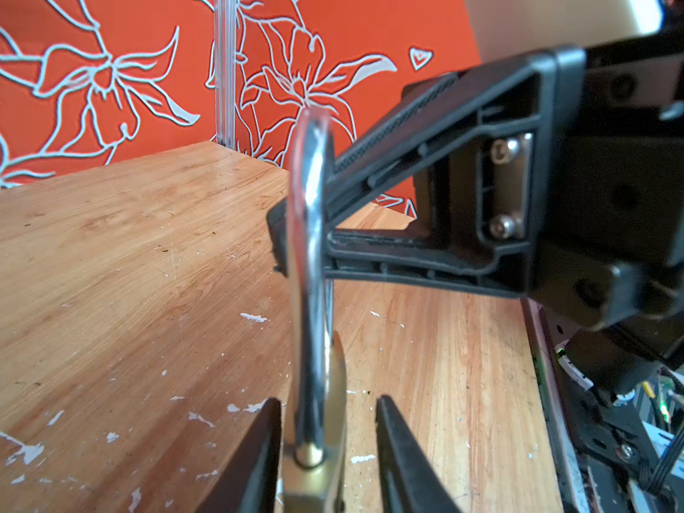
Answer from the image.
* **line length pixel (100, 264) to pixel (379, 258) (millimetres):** 362
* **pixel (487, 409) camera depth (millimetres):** 282
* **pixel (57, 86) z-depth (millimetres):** 404
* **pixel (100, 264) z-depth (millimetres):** 309
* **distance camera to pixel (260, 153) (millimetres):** 746
